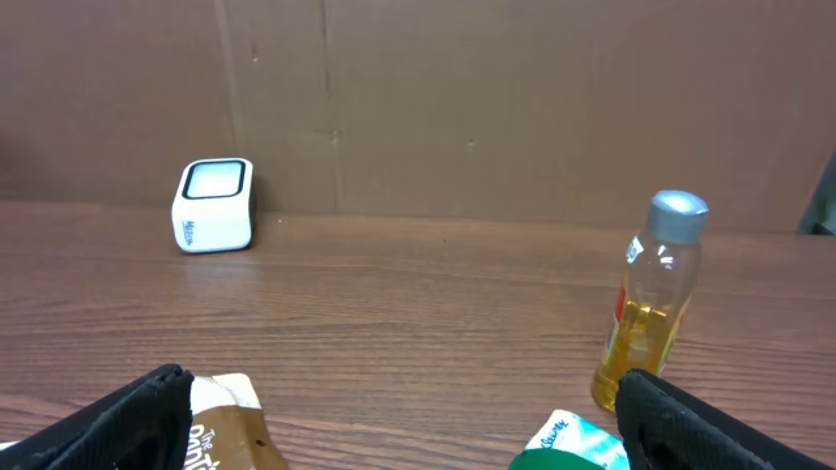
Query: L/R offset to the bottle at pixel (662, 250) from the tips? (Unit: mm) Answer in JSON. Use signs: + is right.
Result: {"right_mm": 155}
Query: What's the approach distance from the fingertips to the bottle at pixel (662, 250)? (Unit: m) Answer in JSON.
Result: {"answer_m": 0.165}
